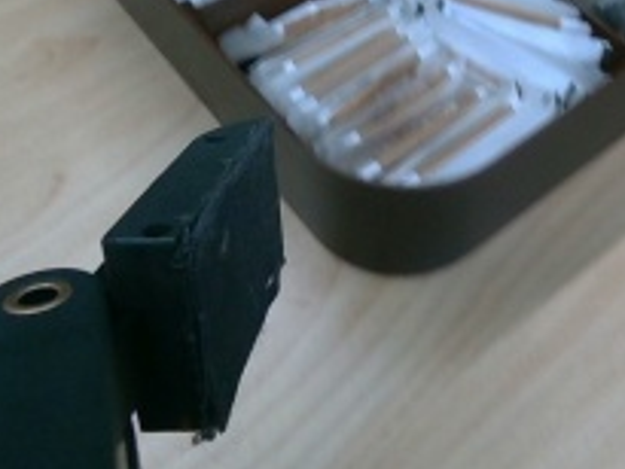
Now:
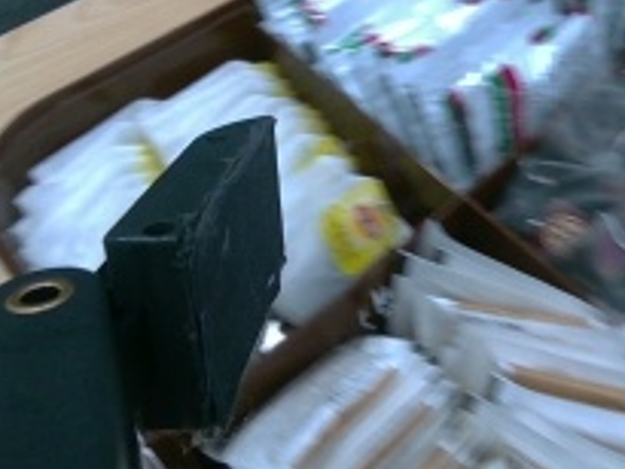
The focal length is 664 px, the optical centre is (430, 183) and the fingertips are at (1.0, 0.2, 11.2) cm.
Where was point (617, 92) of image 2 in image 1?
out of view
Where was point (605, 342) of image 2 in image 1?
out of view
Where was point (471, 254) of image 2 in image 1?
out of view
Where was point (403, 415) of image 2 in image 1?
[369, 17]
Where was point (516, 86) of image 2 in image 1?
out of view
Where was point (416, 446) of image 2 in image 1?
[375, 28]
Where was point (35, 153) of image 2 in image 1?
out of view
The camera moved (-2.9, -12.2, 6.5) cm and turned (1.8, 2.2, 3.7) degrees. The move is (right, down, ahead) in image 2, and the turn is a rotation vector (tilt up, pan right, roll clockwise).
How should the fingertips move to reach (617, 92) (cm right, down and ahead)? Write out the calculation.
Match in image 1: out of view, so can't triangulate
Estimated depth: about 25.9 cm
Right of the camera = (x - centre x) * depth / focal length = (617 - 430) * 25.9 / 664 = 7.3 cm
Down from the camera = (y - centre y) * depth / focal length = (92 - 183) * 25.9 / 664 = -3.5 cm
From the fingertips = (right, down, depth) - fingertips = (7.3, -3.5, 25.9) - (1.0, 0.2, 11.2) = (6.3, -3.7, 14.7) cm
Between the fingers? no
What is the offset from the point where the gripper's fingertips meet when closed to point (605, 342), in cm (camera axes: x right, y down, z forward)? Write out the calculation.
Match in image 1: out of view, so can't triangulate
Estimated depth: about 20.2 cm
Right of the camera = (x - centre x) * depth / focal length = (605 - 430) * 20.2 / 664 = 5.3 cm
Down from the camera = (y - centre y) * depth / focal length = (342 - 183) * 20.2 / 664 = 4.8 cm
From the fingertips = (right, down, depth) - fingertips = (5.3, 4.8, 20.2) - (1.0, 0.2, 11.2) = (4.3, 4.6, 9.0) cm
Between the fingers? no
